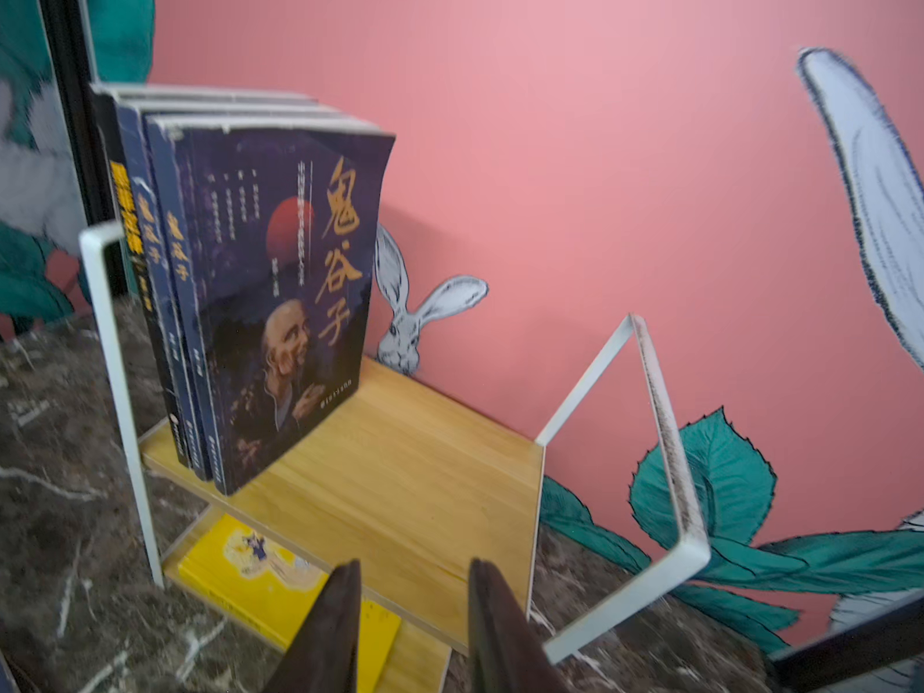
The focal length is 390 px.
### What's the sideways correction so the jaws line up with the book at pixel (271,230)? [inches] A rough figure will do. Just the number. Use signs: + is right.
-3

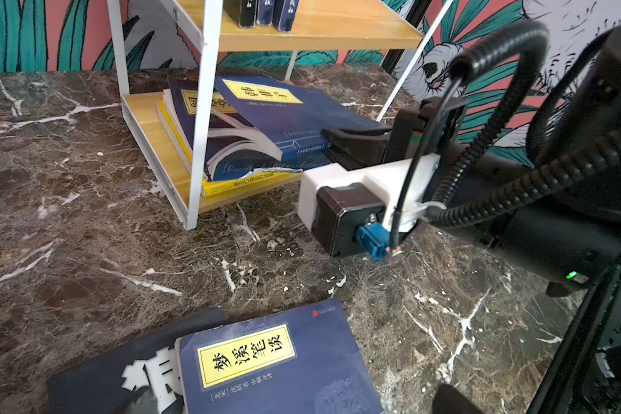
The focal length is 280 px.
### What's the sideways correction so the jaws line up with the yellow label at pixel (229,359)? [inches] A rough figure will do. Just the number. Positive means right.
-2

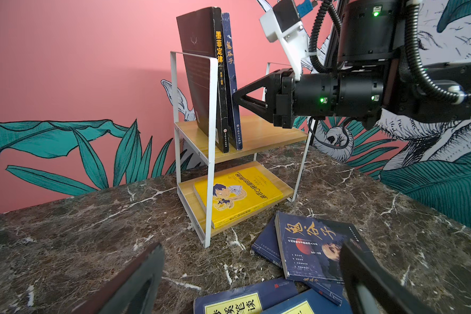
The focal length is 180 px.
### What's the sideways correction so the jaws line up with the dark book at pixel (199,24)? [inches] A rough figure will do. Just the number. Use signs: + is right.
-3

